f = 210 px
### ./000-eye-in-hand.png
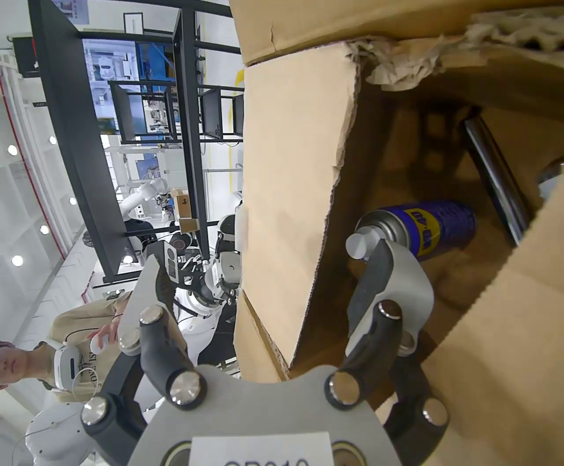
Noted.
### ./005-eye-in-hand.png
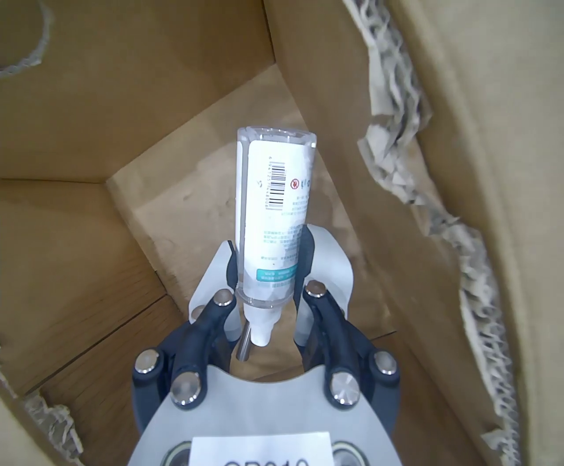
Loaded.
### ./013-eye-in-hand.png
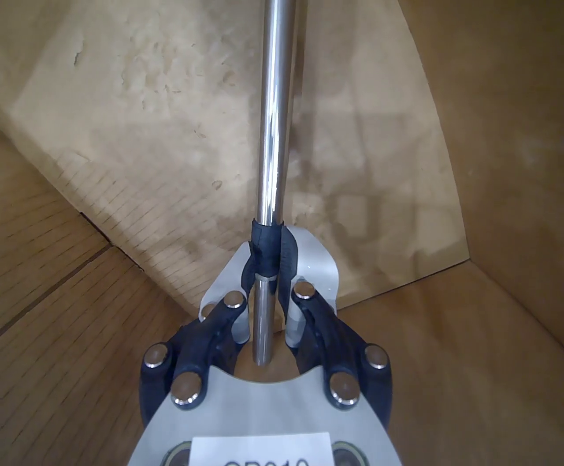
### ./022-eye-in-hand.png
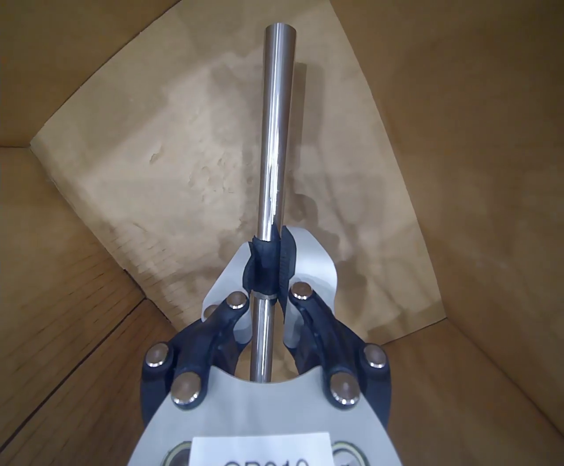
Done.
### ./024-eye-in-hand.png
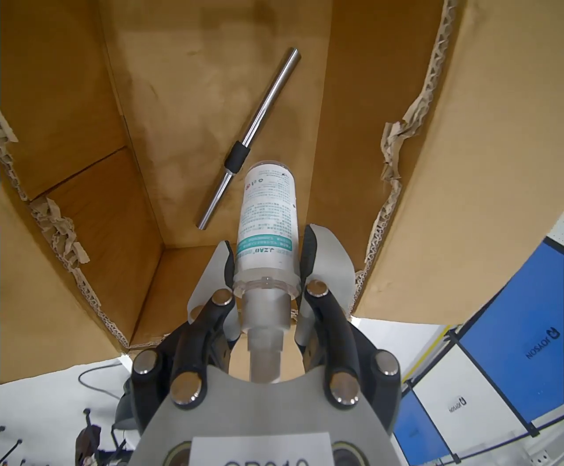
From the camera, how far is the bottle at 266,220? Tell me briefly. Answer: I'd estimate 11.5 centimeters.
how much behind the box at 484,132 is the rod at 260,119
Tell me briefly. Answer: The rod at 260,119 is farther by 11.3 centimeters.
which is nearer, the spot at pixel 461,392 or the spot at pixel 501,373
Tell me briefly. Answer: That would be the spot at pixel 501,373.
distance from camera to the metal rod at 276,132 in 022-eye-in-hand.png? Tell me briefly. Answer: That's 10.4 centimeters.
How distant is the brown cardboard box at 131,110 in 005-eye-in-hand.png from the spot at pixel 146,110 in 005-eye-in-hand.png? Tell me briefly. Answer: My estimate is 1.1 centimeters.
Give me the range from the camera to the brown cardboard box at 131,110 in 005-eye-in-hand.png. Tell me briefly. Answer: Approximately 15.7 centimeters.
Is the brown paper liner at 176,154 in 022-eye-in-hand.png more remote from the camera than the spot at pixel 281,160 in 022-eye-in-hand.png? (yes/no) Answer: Yes.
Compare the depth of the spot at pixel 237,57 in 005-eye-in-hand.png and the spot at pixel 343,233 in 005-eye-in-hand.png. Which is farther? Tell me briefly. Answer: The spot at pixel 343,233 in 005-eye-in-hand.png sits farther back.
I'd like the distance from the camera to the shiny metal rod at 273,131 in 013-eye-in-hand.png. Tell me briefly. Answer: About 9.0 centimeters.
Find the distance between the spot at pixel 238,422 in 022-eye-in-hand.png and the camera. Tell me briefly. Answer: Roughly 5.5 centimeters from the viewpoint.
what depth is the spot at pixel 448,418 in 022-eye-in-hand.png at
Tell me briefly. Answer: 13.0 centimeters from the camera.
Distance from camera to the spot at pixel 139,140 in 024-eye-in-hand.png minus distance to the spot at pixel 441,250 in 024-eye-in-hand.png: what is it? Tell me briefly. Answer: 6.4 centimeters more distance.
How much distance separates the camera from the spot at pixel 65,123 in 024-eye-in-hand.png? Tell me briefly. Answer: Roughly 13.4 centimeters.
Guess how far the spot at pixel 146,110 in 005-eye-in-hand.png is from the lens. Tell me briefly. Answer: 16.5 centimeters, roughly.
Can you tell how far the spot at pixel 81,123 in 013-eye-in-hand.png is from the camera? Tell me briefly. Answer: It's about 11.9 centimeters away.
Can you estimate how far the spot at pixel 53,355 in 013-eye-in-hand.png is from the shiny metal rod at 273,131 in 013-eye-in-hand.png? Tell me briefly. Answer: ~16.3 centimeters
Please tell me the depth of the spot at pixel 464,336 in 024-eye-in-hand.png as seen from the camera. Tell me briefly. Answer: About 216.3 centimeters.
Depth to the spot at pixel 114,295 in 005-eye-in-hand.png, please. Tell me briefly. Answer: 19.2 centimeters from the camera.
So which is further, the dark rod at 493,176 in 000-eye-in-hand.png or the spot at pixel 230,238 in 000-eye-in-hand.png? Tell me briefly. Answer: The spot at pixel 230,238 in 000-eye-in-hand.png is the farther one.
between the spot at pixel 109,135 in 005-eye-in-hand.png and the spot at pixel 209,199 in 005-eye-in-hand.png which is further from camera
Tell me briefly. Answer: The spot at pixel 209,199 in 005-eye-in-hand.png sits farther back.
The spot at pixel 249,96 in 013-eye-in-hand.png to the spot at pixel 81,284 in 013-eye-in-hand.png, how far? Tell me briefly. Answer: Looks like 15.5 centimeters.
